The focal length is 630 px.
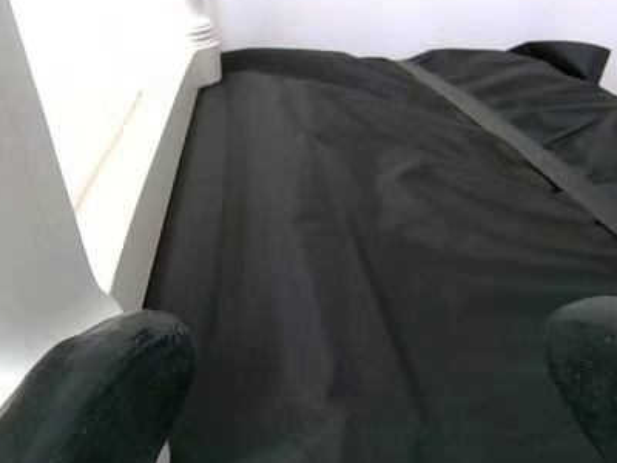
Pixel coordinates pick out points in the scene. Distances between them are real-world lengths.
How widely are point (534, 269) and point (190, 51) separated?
1.393ft

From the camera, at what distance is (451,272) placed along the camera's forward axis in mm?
323

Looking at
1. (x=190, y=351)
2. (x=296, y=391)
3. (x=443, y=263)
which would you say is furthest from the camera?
(x=443, y=263)

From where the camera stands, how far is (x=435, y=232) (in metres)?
0.364

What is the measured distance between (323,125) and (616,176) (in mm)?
231

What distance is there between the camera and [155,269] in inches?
12.97

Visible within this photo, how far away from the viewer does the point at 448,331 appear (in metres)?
0.278

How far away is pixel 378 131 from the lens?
1.692 feet

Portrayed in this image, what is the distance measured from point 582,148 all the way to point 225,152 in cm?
27.4

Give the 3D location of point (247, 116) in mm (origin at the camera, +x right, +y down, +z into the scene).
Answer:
(-54, -101, 550)

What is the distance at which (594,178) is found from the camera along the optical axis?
427 millimetres

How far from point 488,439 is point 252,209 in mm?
222

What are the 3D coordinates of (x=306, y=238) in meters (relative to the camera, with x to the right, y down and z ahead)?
(-0.002, 0.004, 0.358)

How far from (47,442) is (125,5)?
615 mm

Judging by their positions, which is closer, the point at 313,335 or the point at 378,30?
the point at 313,335

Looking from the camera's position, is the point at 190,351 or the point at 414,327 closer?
the point at 190,351

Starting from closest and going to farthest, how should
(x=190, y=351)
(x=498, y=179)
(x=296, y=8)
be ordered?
(x=190, y=351) → (x=498, y=179) → (x=296, y=8)

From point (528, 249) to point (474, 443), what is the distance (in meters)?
0.158

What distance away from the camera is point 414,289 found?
1.012ft

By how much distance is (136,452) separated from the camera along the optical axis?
7.8cm

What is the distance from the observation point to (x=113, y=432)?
0.072 meters

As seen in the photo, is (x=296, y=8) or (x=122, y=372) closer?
(x=122, y=372)

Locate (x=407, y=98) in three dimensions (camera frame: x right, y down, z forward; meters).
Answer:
(0.096, -0.130, 0.607)
